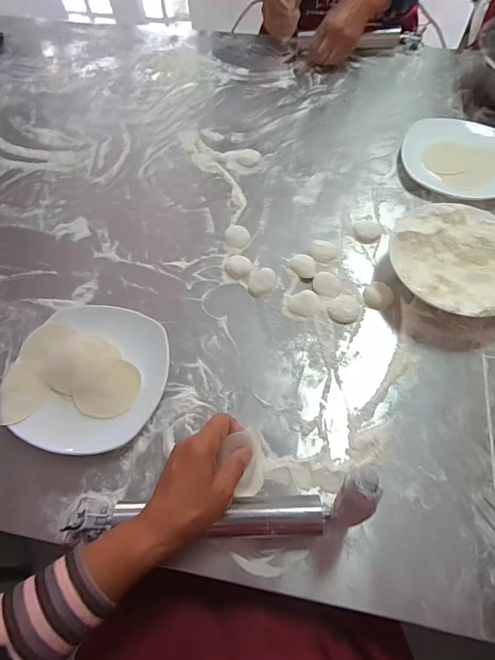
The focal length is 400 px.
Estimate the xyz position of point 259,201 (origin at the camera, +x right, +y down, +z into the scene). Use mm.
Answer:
(19, -199, 618)

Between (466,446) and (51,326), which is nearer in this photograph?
(466,446)

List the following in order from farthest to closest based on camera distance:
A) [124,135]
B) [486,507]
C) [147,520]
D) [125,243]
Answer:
[124,135]
[125,243]
[486,507]
[147,520]

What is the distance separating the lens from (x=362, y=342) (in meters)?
0.501

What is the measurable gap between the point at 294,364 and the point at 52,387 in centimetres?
28.5

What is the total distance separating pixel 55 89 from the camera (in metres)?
0.780

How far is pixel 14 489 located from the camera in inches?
17.20

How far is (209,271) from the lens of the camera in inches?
22.06

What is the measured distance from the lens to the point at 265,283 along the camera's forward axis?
0.540 meters

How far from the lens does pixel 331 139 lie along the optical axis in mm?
686

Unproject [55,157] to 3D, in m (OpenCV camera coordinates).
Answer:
(-0.322, -0.289, 0.678)

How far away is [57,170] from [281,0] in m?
0.485

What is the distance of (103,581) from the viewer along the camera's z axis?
0.997ft

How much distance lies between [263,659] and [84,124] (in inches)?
32.24

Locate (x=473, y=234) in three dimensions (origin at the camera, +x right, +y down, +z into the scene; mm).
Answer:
(292, -123, 507)

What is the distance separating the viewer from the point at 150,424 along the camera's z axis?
1.500ft

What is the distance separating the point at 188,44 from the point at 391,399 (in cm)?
84.0

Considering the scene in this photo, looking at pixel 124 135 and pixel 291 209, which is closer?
pixel 291 209

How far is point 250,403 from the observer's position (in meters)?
0.466

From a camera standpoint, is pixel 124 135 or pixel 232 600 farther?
pixel 124 135

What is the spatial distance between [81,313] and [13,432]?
0.156 metres

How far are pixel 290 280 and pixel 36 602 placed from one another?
16.51 inches

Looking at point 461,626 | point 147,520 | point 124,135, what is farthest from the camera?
point 124,135
